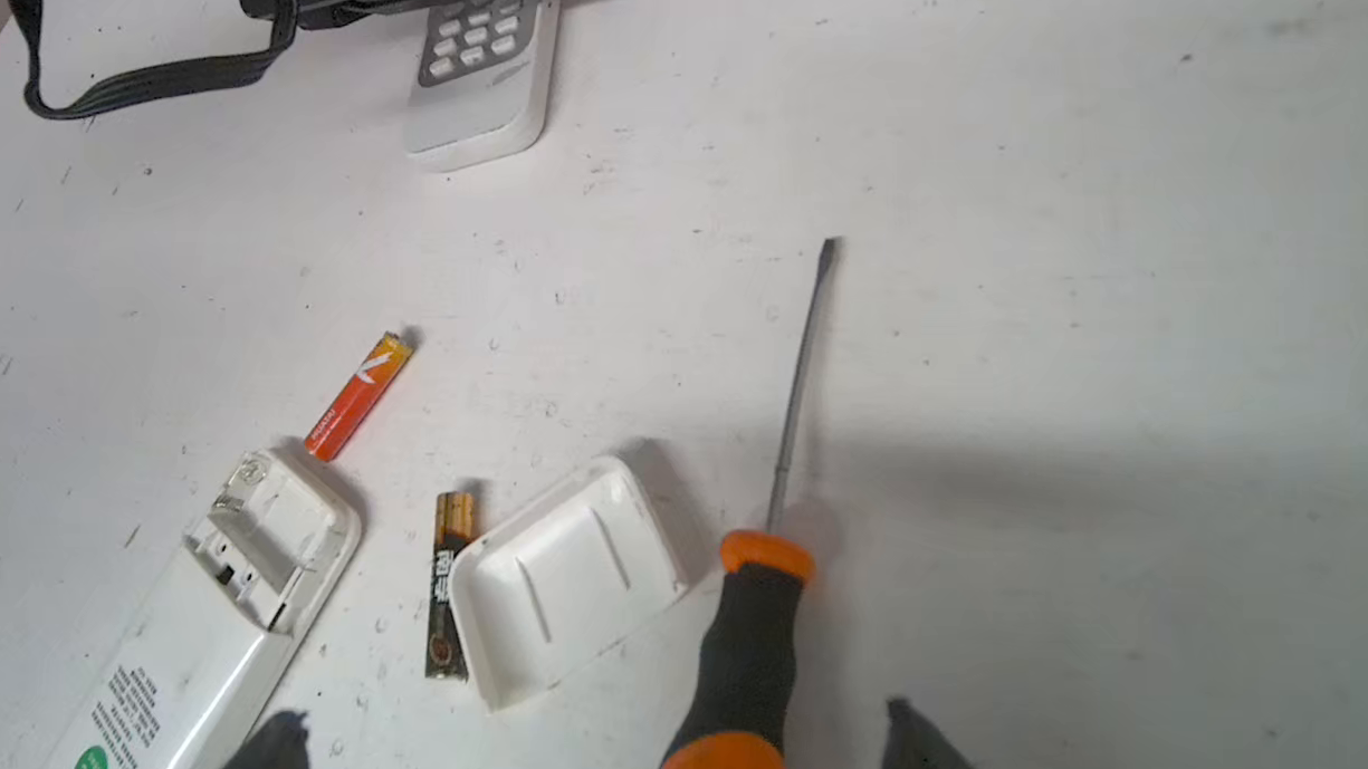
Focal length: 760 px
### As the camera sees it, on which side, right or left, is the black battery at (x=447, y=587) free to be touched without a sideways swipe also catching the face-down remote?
right

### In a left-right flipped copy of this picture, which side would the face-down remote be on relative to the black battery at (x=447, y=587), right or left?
right

